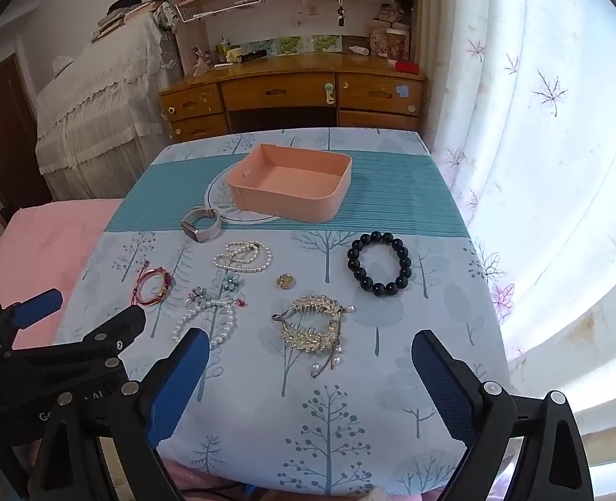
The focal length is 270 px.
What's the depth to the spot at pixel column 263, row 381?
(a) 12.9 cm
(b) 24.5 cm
b
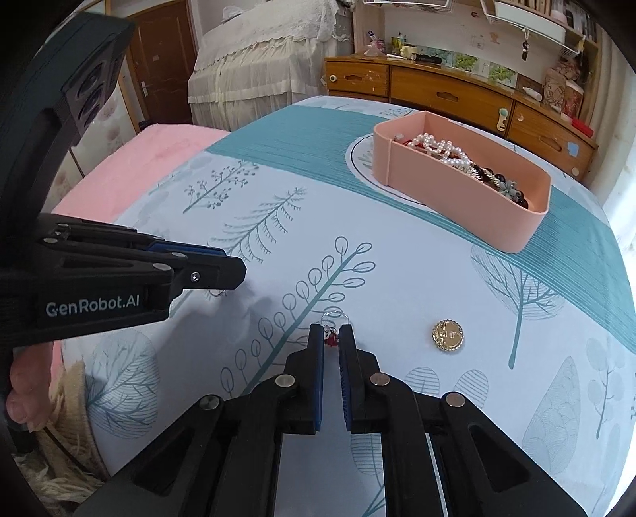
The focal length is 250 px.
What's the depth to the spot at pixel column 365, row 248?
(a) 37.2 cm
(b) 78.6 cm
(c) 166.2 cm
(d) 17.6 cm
d
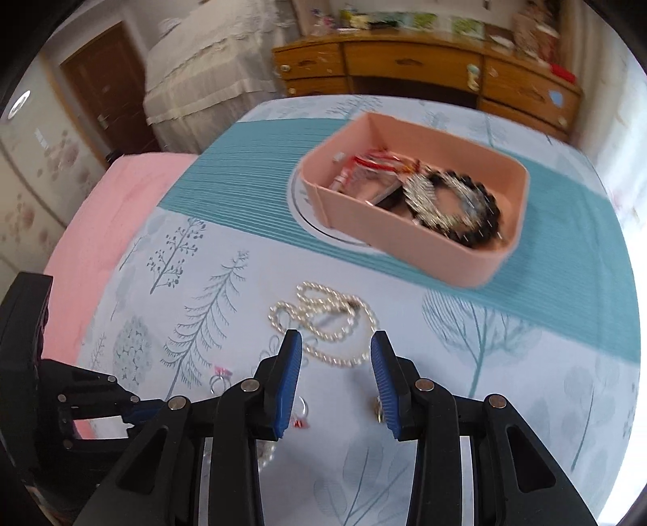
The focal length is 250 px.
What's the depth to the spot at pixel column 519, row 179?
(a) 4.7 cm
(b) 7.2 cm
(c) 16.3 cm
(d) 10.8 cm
c
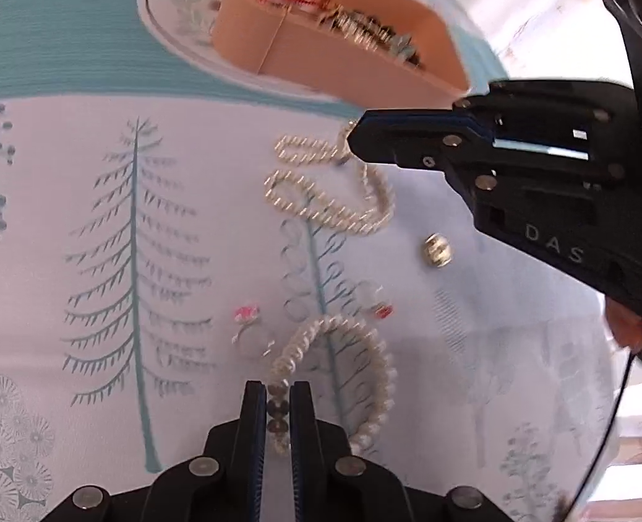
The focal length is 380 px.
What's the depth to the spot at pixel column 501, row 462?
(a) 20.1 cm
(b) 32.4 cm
a
